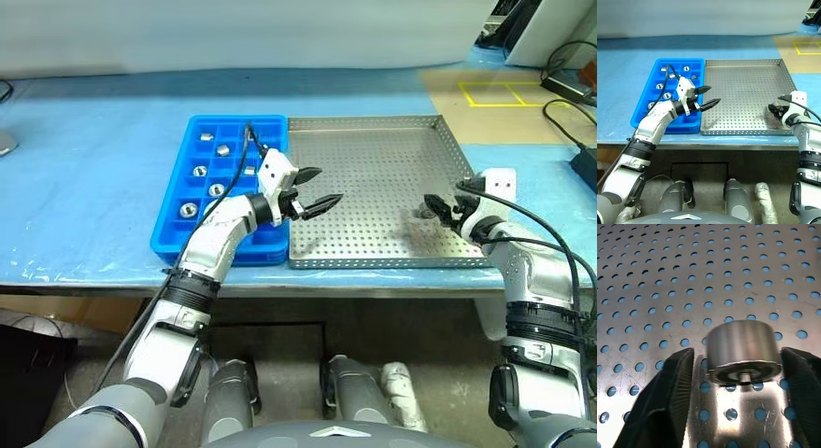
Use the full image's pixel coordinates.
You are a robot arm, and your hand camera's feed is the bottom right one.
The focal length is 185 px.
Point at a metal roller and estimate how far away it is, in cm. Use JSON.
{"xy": [742, 350], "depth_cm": 8.6}
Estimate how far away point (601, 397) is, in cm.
11.7
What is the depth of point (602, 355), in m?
0.132
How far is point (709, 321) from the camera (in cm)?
13.4
